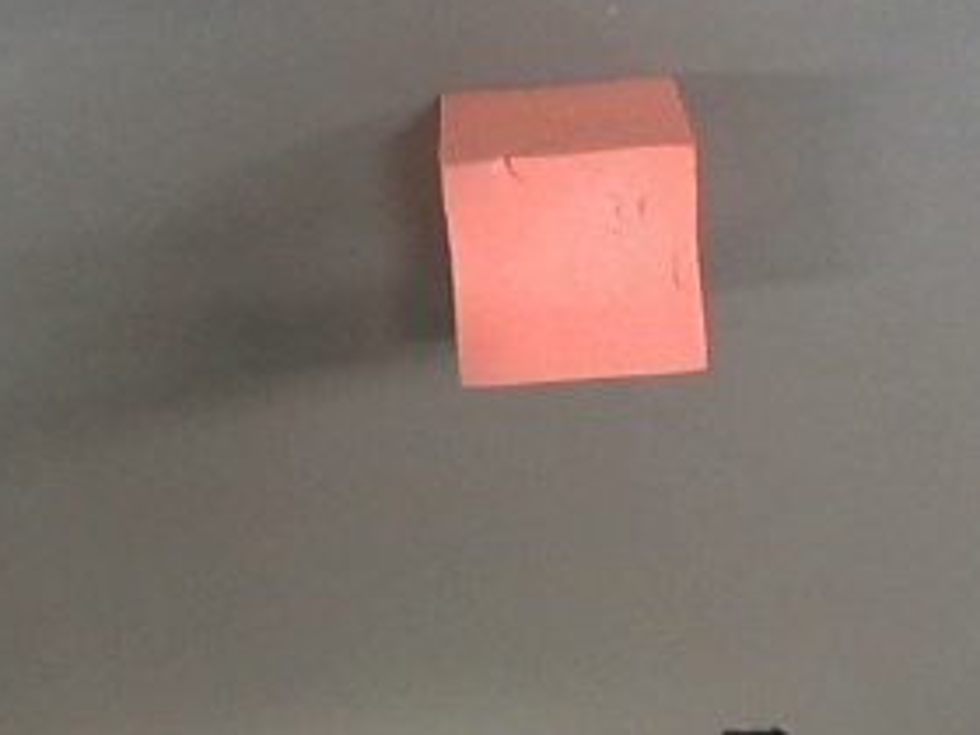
What's the actual width across the orange block located at x=565, y=176? A rough figure will do. Reply in plain English.
It measures about 6 cm.
